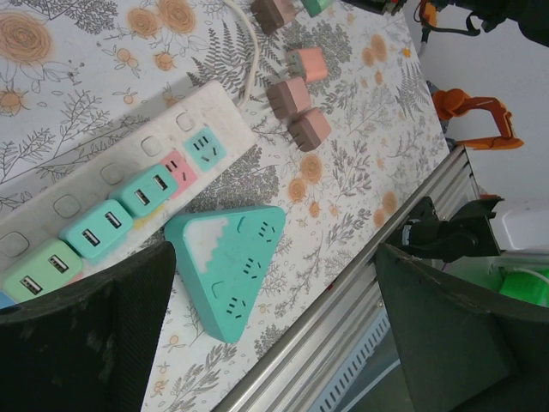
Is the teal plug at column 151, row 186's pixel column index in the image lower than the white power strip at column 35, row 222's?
no
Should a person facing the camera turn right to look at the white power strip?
yes
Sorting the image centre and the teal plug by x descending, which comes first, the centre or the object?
the centre
